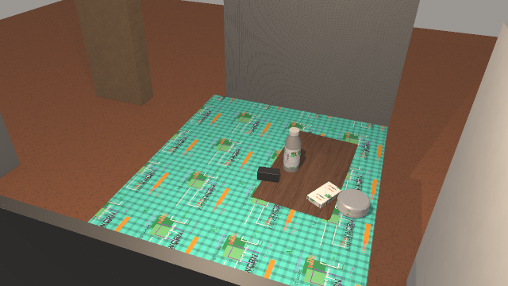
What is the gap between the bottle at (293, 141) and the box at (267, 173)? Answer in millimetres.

35 mm

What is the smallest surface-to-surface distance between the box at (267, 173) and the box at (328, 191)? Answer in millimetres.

103 mm

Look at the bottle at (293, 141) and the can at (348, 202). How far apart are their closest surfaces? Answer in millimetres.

166 mm

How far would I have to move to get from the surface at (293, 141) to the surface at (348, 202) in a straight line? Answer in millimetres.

234 mm

